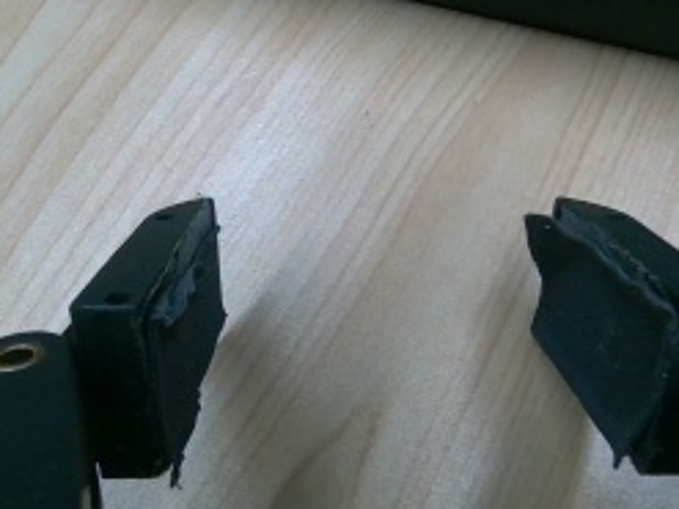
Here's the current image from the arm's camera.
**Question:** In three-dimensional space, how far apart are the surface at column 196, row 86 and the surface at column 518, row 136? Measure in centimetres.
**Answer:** 7.1 centimeters

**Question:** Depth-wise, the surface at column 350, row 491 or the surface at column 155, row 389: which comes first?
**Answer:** the surface at column 155, row 389

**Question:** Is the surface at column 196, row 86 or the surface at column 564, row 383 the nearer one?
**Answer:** the surface at column 564, row 383

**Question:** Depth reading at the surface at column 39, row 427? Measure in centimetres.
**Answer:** 5.7 centimeters

